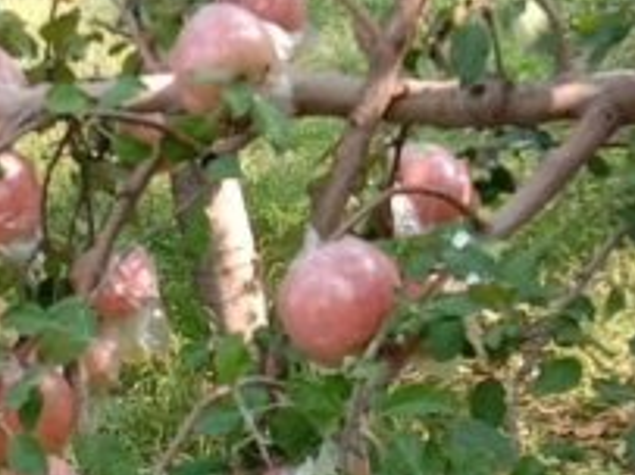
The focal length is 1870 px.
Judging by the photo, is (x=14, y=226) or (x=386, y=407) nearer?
(x=386, y=407)

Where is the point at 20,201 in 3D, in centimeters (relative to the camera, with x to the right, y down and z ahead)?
(-16, -2, 100)

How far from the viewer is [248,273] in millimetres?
2562

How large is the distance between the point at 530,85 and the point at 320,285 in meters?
0.22

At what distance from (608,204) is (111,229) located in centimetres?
25

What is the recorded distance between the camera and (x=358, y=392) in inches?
29.8

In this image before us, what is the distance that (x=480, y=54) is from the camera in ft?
3.22

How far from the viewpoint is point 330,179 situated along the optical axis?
91 cm

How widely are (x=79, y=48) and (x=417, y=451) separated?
50cm

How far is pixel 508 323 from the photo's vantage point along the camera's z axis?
3.06 ft

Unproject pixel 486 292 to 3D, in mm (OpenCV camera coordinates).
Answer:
(68, 23, 775)

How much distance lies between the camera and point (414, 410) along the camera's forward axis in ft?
2.61

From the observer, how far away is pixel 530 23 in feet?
3.66

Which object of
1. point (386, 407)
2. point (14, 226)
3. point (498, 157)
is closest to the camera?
point (386, 407)

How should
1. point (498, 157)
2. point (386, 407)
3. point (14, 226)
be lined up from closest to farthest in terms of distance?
point (386, 407)
point (14, 226)
point (498, 157)

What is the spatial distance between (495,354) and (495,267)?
0.37 ft

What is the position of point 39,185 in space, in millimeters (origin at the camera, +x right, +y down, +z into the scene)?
(-150, -28, 1005)

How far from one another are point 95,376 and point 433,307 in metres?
0.28

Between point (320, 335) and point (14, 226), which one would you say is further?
point (14, 226)

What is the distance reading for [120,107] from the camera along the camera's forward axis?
922 mm

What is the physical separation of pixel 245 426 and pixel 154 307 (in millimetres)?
256

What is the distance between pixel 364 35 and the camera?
98cm
